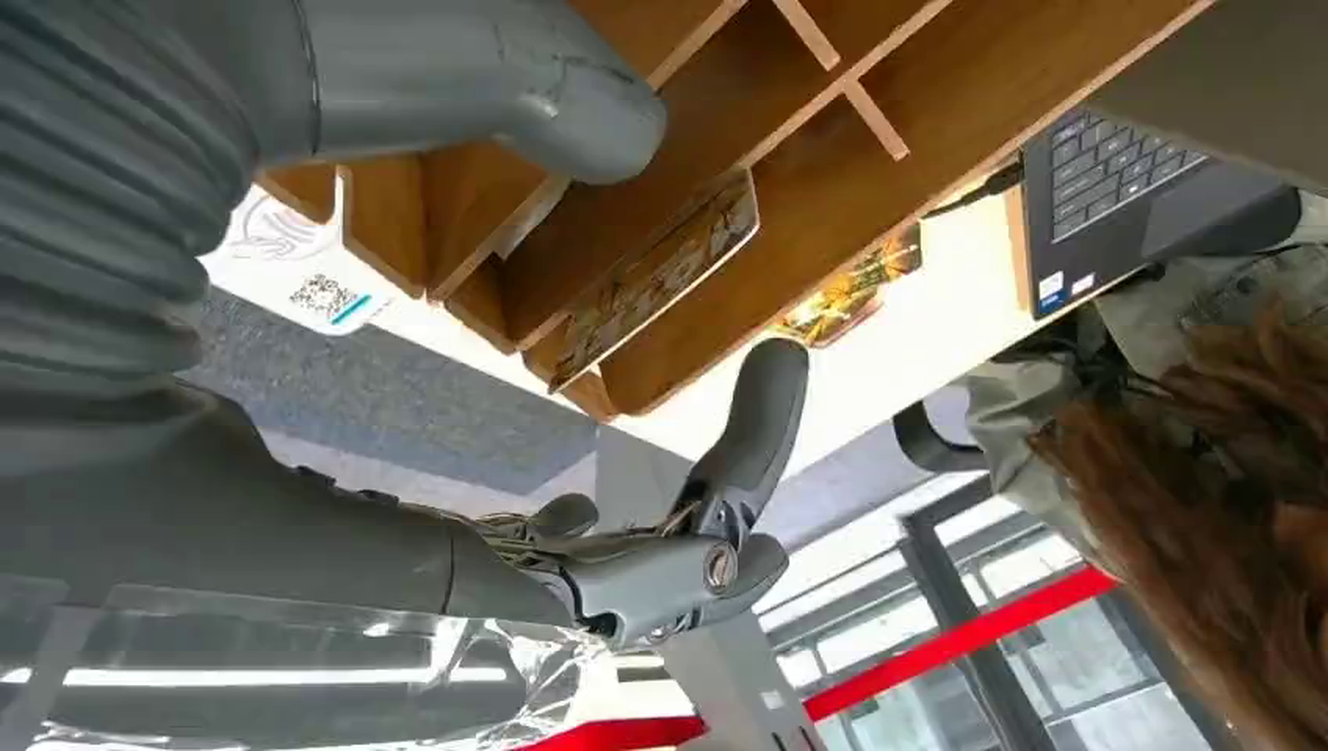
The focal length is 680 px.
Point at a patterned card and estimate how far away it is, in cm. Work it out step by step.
Pixel: (647, 285)
Opposite edges: (562, 354), (756, 198)
Apparent size = √((756 − 562)² + (354 − 198)²) = 249 px
Actual size ≈ 5.5 cm
Depth = focal length × actual size ÷ apparent size = 680 × 5.5 ÷ 249 = 15.0 cm
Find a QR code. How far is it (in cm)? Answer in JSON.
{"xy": [324, 298], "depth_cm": 26.2}
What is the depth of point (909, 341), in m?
0.500
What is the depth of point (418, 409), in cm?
161.1
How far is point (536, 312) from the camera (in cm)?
17.5
